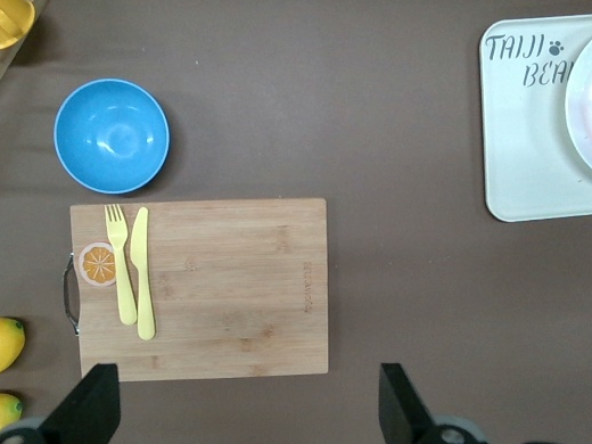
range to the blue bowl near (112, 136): 54.5 cm
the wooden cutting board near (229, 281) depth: 57.6 cm
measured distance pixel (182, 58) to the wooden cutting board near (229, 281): 29.4 cm
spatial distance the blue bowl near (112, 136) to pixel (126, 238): 13.2 cm
